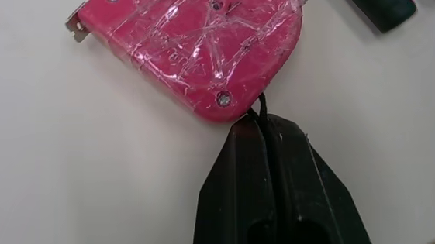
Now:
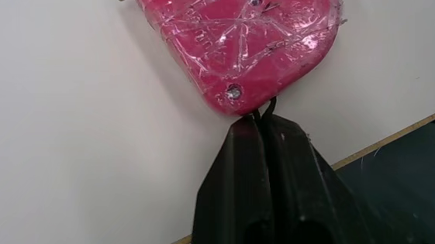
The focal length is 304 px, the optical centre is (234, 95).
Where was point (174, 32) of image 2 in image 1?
moved
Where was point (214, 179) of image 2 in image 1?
on the gripper
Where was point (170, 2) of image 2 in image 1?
moved
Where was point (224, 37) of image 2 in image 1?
moved
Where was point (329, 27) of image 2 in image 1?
moved
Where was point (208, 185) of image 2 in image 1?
on the gripper
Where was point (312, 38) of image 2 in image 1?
moved
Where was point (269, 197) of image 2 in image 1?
on the gripper
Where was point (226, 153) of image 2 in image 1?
on the gripper
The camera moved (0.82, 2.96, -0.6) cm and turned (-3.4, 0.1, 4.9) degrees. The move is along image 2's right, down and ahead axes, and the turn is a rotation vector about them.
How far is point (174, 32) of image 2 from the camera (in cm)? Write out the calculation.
Match in image 1: it moved, so can't triangulate
Depth by eye ≈ 9.1 cm
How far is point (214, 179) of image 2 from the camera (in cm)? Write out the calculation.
Match in image 1: it moves with the camera, so can't triangulate
Depth by eye ≈ 6.9 cm
